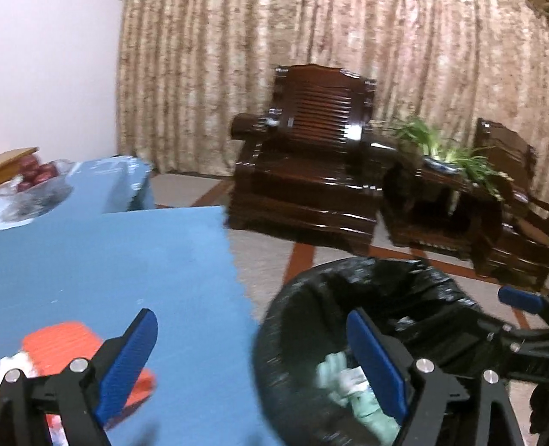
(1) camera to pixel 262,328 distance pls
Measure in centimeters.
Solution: 26.4 centimeters from the camera.
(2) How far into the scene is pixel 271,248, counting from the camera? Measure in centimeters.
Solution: I'd say 134.3 centimeters.
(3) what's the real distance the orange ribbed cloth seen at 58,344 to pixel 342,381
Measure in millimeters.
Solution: I'd say 347 millimeters.
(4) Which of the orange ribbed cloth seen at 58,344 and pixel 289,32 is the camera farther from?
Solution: That's pixel 289,32.
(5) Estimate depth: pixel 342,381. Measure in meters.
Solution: Close to 0.296 meters.
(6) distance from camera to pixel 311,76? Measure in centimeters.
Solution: The depth is 162.1 centimeters.
